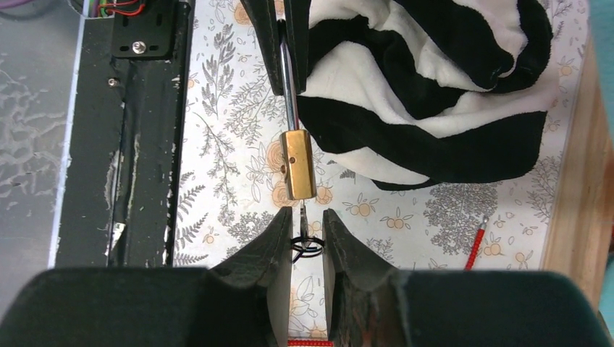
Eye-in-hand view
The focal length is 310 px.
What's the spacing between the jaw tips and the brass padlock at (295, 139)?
The gap is 4.4 cm.
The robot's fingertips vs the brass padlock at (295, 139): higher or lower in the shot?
The robot's fingertips are lower in the shot.
